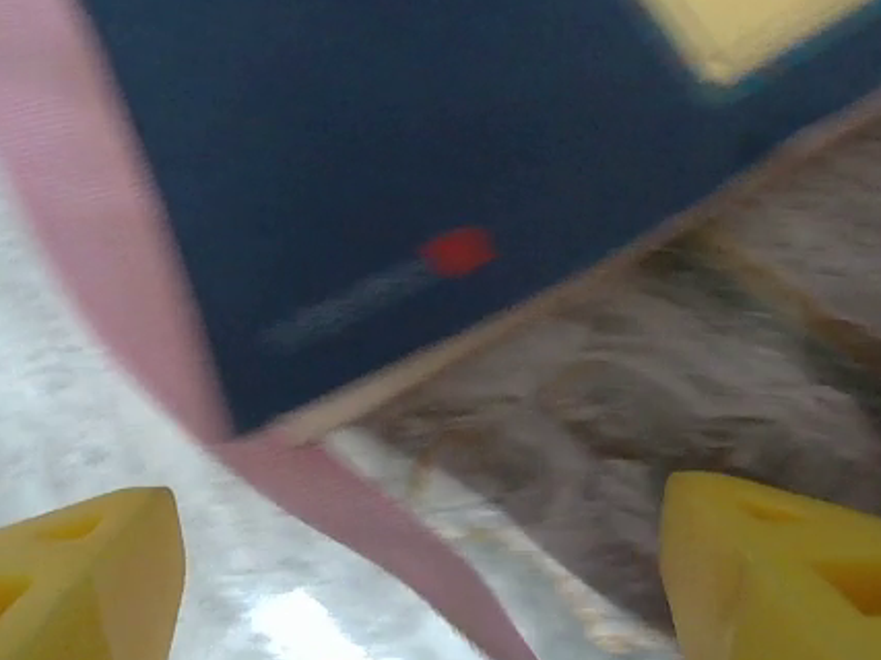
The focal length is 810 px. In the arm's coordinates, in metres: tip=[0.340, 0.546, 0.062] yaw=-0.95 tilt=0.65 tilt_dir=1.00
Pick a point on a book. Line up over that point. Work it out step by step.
Book: pixel (457, 1)
Going straight down, the gripper lands at: (481, 469)
Offset right in the image: about 0.003 m
Offset up in the image: about 0.071 m
Image right, in the arm's axes = (cos(yaw), sin(yaw)) = (cos(-0.95), sin(-0.95)) = (0.582, -0.813)
Image up, in the arm's axes = (-sin(yaw), cos(yaw)) = (0.813, 0.582)
Move = offset right * image right + offset up * image up = 0.003 * (0.582, -0.813) + 0.071 * (0.813, 0.582) = (0.059, 0.039) m
New position = tip + move = (0.340, 0.546) + (0.059, 0.039) = (0.399, 0.585) m
Length of the move = sqrt(0.059^2 + 0.039^2) = 0.071 m
Already lined up (within 0.02 m)? 0.071 >= 0.02, so no
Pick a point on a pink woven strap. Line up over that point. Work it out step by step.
Pink woven strap: pixel (17, 31)
Going straight down, the gripper lands at: (481, 469)
Offset right in the image: about -0.089 m
Offset up in the image: about 0.082 m
Image right, in the arm's axes = (cos(yaw), sin(yaw)) = (cos(-0.95), sin(-0.95)) = (0.582, -0.813)
Image up, in the arm's axes = (-sin(yaw), cos(yaw)) = (0.813, 0.582)
Move = offset right * image right + offset up * image up = -0.089 * (0.582, -0.813) + 0.082 * (0.813, 0.582) = (0.015, 0.120) m
New position = tip + move = (0.340, 0.546) + (0.015, 0.120) = (0.355, 0.666) m
Length of the move = sqrt(0.015^2 + 0.120^2) = 0.121 m
Already lined up (within 0.02 m)? 0.121 >= 0.02, so no
